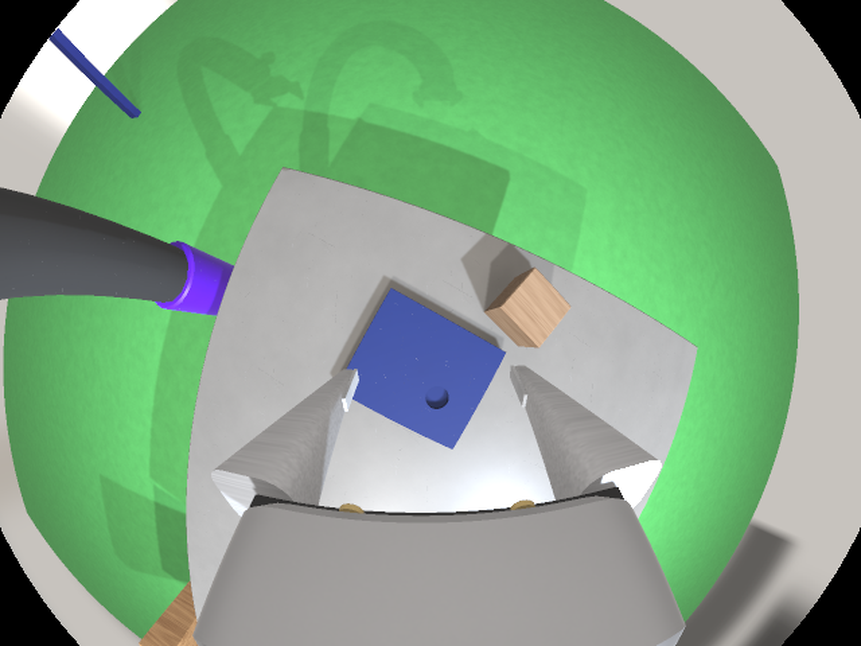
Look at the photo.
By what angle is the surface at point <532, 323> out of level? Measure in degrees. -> 0
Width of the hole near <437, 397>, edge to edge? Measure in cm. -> 2.5
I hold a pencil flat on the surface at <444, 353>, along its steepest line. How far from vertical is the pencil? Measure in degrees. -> 90
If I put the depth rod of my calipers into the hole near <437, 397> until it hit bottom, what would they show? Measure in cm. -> 0.7
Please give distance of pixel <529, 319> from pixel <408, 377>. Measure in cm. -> 13.5
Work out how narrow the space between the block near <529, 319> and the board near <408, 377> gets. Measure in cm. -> 1.8
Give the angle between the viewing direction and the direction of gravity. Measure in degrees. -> 6
